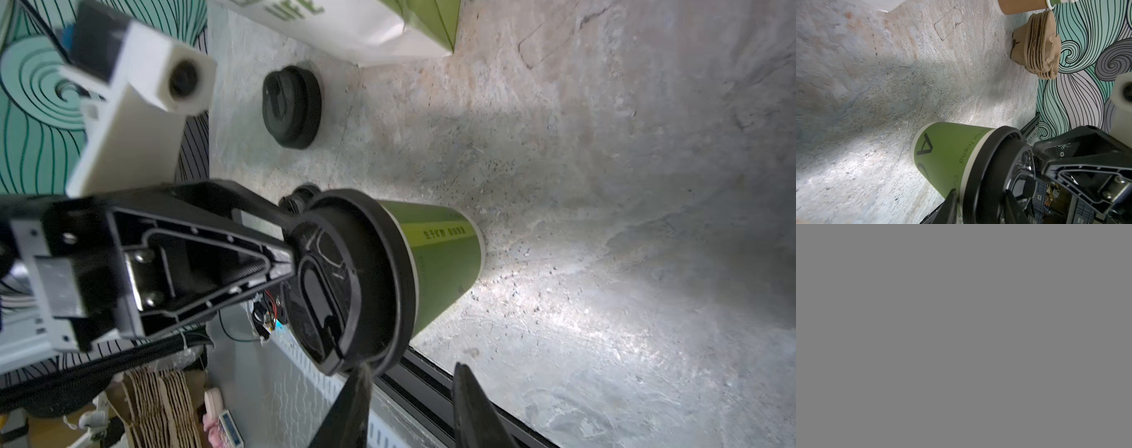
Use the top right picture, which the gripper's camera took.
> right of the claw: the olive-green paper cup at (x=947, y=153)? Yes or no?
no
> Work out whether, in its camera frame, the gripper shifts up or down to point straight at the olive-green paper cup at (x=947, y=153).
up
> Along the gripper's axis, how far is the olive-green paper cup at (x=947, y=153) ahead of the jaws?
2.7 cm
